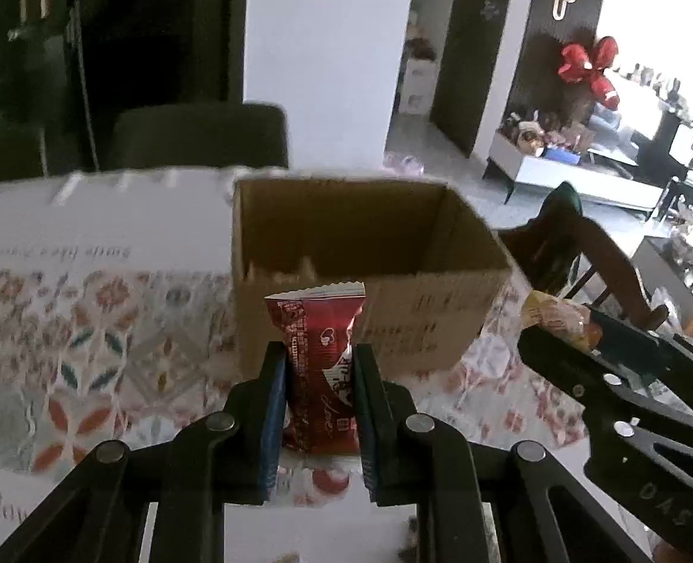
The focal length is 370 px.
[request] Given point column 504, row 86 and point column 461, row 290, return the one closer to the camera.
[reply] Point column 461, row 290
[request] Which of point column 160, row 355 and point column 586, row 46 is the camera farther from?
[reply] Point column 586, row 46
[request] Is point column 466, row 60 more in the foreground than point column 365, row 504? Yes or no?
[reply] No
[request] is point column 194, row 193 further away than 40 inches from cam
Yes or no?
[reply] No
